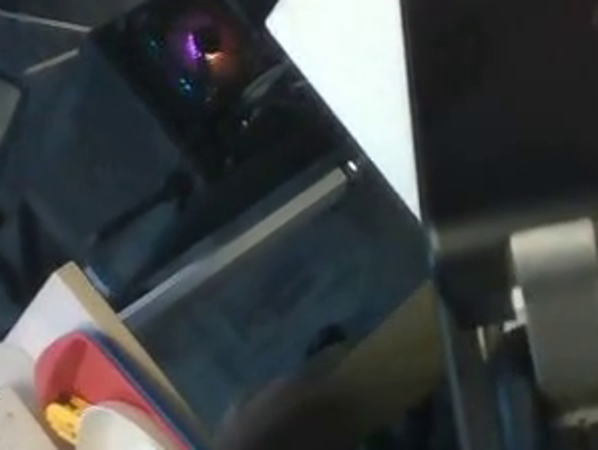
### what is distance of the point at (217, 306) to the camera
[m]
around 2.59 m

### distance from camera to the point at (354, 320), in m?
around 2.26 m

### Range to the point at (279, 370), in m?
around 2.56 m

